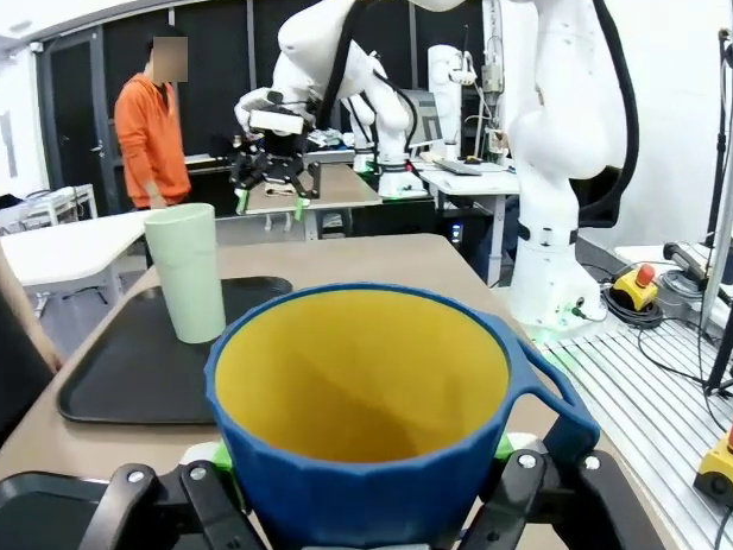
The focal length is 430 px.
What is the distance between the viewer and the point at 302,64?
610 millimetres

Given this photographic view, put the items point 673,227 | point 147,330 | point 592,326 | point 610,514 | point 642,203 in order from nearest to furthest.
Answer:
1. point 610,514
2. point 147,330
3. point 592,326
4. point 673,227
5. point 642,203

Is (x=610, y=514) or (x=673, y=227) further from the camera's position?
(x=673, y=227)

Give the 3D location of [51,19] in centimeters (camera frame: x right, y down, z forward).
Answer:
(-360.5, -297.0, 332.8)

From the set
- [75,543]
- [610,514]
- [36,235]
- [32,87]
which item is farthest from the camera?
[32,87]

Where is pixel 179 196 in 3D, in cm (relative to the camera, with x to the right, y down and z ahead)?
(-97.5, -41.4, 208.6)

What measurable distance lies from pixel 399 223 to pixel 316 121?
1.197m

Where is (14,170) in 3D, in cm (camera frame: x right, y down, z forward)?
(-397.0, -121.2, 359.5)

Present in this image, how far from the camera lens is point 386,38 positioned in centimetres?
418.5

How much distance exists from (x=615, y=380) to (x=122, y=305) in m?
0.813

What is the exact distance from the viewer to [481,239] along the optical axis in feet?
7.849

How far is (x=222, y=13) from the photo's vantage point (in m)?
3.916

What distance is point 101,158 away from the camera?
4.260 meters

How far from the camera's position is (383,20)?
4.108 metres

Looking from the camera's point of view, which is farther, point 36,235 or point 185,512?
point 36,235

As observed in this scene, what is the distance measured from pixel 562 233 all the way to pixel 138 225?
113.3 centimetres

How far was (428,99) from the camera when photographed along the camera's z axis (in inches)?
109.60

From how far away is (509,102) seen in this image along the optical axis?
171.07 inches

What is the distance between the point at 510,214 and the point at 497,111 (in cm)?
282.4

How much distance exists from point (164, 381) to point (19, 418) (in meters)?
0.212

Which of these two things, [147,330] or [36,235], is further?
[36,235]

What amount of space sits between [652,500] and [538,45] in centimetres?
72.2

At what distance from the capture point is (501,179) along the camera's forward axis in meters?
2.035
